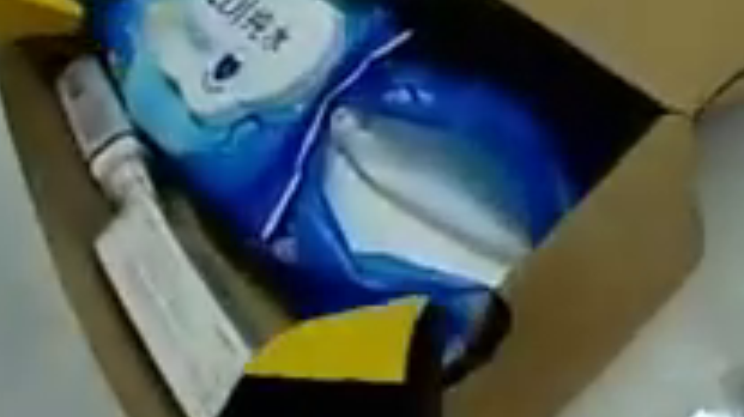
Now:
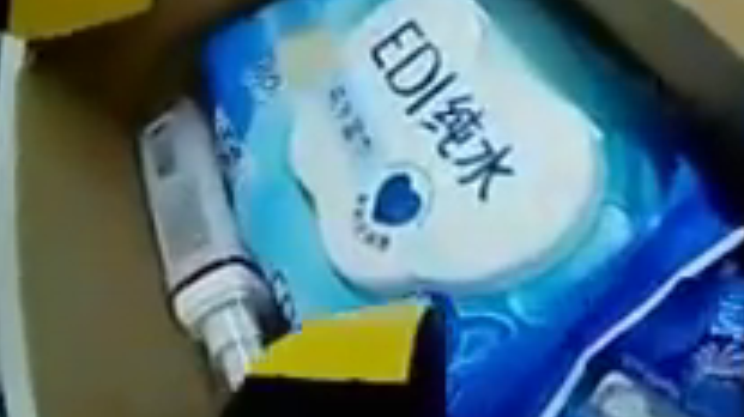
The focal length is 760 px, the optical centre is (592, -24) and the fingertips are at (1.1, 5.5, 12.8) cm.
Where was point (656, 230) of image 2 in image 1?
[363, 41]
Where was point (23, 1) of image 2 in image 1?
out of view
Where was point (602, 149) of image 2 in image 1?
[340, 17]
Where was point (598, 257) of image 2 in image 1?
[333, 62]
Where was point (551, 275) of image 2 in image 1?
[312, 83]
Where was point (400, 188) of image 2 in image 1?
[228, 61]
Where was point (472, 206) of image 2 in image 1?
[269, 59]
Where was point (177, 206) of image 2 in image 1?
[89, 112]
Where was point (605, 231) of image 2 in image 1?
[337, 50]
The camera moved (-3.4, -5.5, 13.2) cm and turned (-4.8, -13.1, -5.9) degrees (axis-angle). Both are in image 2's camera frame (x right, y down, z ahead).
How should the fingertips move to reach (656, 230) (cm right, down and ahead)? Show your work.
Match in image 1: (363, 41)
Lens distortion: small
Without the rotation = (363, 41) rotated by (4.8, 13.1, 5.9) degrees = (541, -38)
Parallax in y = -38 − 230 = -268 px
Pixels from centre = -38 − (-24) = -14 px
Depth = (focal length × move down − pixels from centre × move ahead) ÷ parallax = (760 × (-5.5) − (-14) × 13.2) ÷ (-268) = (-4180 − (-184.8)) ÷ (-268) = -3995.2 ÷ (-268) = 14.9 cm
Right of the camera ≈ 1.3 cm
Down from the camera ≈ 5.2 cm
Offset = (right, down, depth) − fingertips = (1.3, 5.2, 14.9) − (1.1, 5.5, 12.8) = (0.2, -0.3, 2.1) cm
Would the fingertips close on that exact spot? no
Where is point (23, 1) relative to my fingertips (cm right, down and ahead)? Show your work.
Match in image 1: out of view, so can't triangulate
Depth by eye ≈ 17.0 cm
Right of the camera ≈ -16.0 cm
Down from the camera ≈ 0.7 cm
Offset = (right, down, depth) − fingertips = (-16.0, 0.7, 17.0) − (1.1, 5.5, 12.8) = (-17.1, -4.8, 4.2) cm
Would the fingertips close on that exact spot? no
